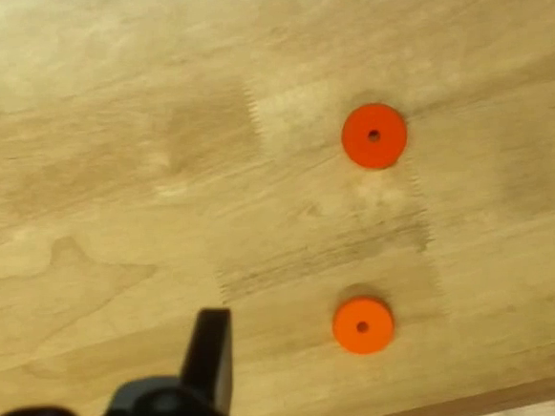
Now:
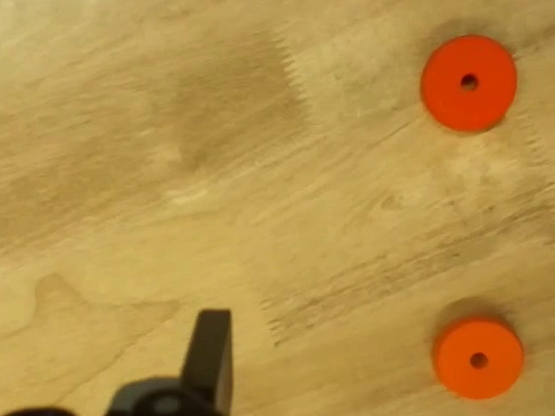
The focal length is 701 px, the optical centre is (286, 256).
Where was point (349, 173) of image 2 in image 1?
[286, 187]
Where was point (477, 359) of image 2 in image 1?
[361, 326]
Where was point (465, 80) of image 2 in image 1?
[372, 133]
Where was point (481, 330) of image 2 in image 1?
[367, 306]
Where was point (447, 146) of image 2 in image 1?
[356, 176]
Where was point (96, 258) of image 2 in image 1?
[99, 228]
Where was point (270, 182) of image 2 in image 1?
[231, 188]
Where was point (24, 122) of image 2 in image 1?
[57, 125]
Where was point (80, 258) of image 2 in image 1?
[88, 227]
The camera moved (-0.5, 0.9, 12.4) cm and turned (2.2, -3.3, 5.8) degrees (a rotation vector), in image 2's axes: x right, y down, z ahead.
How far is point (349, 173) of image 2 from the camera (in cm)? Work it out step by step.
Match in image 1: (286, 187)
Lens distortion: small
With the camera's turn undone = (286, 187) rotated by (-2.2, 3.3, -5.8) degrees = (321, 212)
Parallax in y = 212 - 173 = 39 px
Pixels from centre = 212 - 256 = -44 px
Depth = (focal length · move down - pixels from centre · move ahead) / parallax = (701 · 0.9 - (-44) · 12.4) / 39 = (630.9 - (-545.6)) / 39 = 1176.5 / 39 = 30.2 cm
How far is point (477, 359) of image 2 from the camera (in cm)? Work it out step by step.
Match in image 1: (361, 326)
Lens distortion: small
With the camera's turn undone = (361, 326) rotated by (-2.2, 3.3, -5.8) degrees = (411, 344)
Parallax in x = 411 - 477 = -66 px
Pixels from centre = 411 - 286 = 125 px
Depth = (focal length · move right - pixels from centre · move ahead) / parallax = (701 · (-0.5) - 125 · 12.4) / (-66) = (-350.5 - 1550) / (-66) = -1900.5 / (-66) = 28.8 cm
